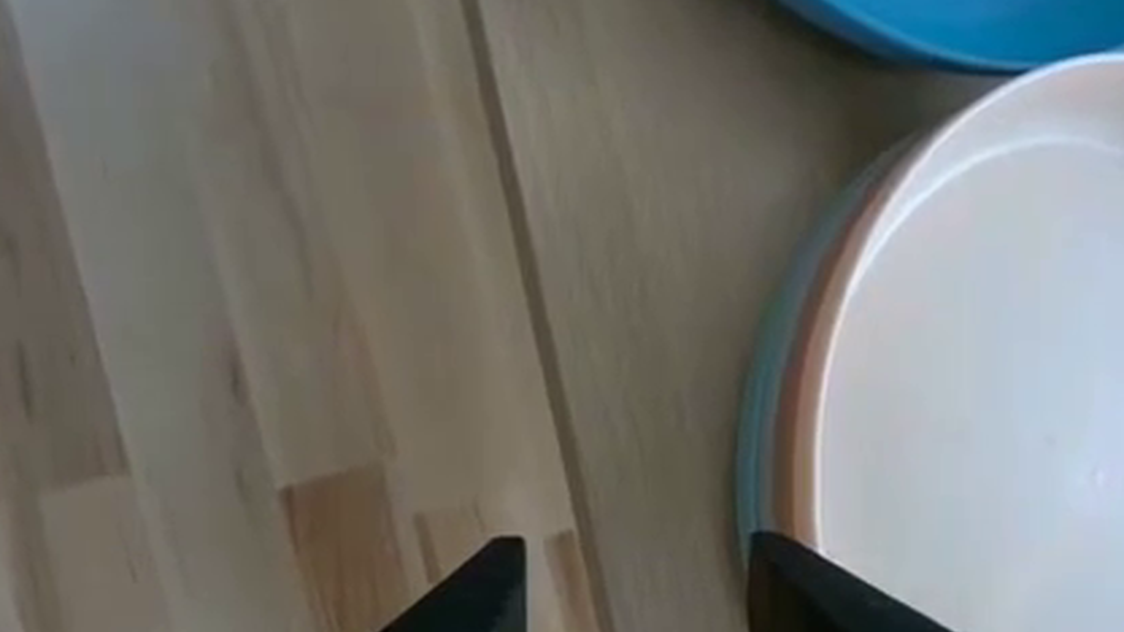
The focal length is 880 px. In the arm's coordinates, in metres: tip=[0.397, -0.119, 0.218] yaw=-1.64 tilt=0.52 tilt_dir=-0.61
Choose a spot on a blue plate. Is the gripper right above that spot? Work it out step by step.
Blue plate: at (995, 4)
Spot straight below the gripper: (415, 522)
Gap right in the picture ≈ 0.118 m
Gap up in the picture ≈ 0.130 m
Picture right, in the arm's axes = (cos(yaw), sin(yaw)) = (cos(-1.64), sin(-1.64)) = (-0.069, -0.998)
Picture up, in the arm's axes = (-sin(yaw), cos(yaw)) = (0.998, -0.069)
Move = gap right × picture right + gap up × picture up = 0.118 × (-0.069, -0.998) + 0.130 × (0.998, -0.069) = (0.122, -0.127) m
Target = tip + move = (0.397, -0.119) + (0.122, -0.127) = (0.519, -0.246) m
Distance to move = √(0.122² + (-0.127)²) = 0.176 m
Lined up (within 0.02 m)? 0.176 ≥ 0.02, so no
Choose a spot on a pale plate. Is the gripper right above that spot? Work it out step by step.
Pale plate: at (1092, 457)
Spot straight below the gripper: (415, 522)
Gap right in the picture ≈ 0.140 m
Gap up in the picture ≈ 0.019 m
Picture right, in the arm's axes = (cos(yaw), sin(yaw)) = (cos(-1.64), sin(-1.64)) = (-0.069, -0.998)
Picture up, in the arm's axes = (-sin(yaw), cos(yaw)) = (0.998, -0.069)
Move = gap right × picture right + gap up × picture up = 0.140 × (-0.069, -0.998) + 0.019 × (0.998, -0.069) = (0.009, -0.141) m
Target = tip + move = (0.397, -0.119) + (0.009, -0.141) = (0.406, -0.260) m
Distance to move = √(0.009² + (-0.141)²) = 0.141 m
Lined up (within 0.02 m)? 0.141 ≥ 0.02, so no
